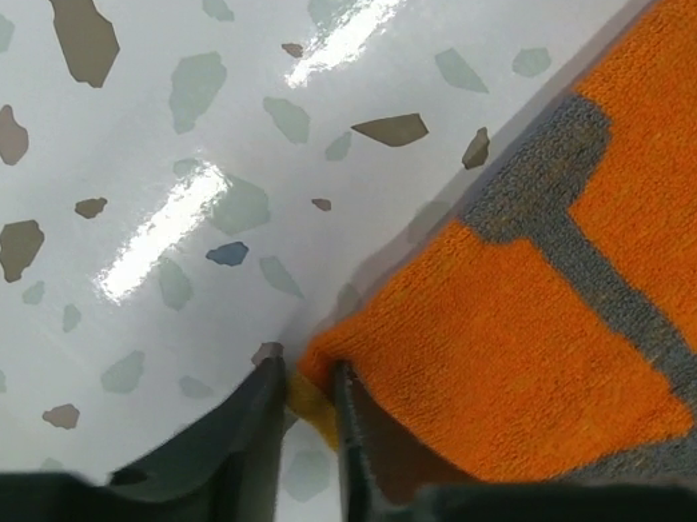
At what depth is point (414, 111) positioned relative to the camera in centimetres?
13.3

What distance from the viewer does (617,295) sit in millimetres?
144

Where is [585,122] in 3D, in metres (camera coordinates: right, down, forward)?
(0.060, -0.035, 0.134)

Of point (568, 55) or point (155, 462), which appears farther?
point (568, 55)

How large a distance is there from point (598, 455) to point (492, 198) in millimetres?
86

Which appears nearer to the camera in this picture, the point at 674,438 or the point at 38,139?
the point at 38,139

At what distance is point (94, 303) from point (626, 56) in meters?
0.153

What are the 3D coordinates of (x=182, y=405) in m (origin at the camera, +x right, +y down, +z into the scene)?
(-0.050, 0.043, 0.153)

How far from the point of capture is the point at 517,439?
0.152m

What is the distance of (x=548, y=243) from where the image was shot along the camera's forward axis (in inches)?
5.55

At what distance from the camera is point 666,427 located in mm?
154

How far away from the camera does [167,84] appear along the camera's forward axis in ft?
0.423

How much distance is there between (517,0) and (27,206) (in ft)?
0.441

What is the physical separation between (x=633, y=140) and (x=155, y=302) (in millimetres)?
134

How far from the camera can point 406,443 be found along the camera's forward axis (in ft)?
0.282

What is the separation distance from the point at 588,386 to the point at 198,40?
0.140 meters

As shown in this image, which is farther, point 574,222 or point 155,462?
point 574,222

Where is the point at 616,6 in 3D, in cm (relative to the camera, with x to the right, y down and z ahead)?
(6.4, -6.1, 12.8)

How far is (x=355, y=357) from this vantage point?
146 mm

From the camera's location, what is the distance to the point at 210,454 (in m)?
0.078

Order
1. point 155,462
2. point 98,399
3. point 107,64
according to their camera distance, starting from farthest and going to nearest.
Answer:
point 98,399, point 107,64, point 155,462

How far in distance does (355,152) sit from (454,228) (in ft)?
0.108

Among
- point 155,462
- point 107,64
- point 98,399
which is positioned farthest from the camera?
point 98,399
